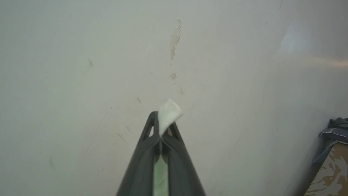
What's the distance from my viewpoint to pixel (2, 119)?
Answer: 0.250 meters
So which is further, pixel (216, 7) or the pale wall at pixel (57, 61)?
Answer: Pixel (216, 7)
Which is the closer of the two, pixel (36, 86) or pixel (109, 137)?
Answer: Pixel (36, 86)
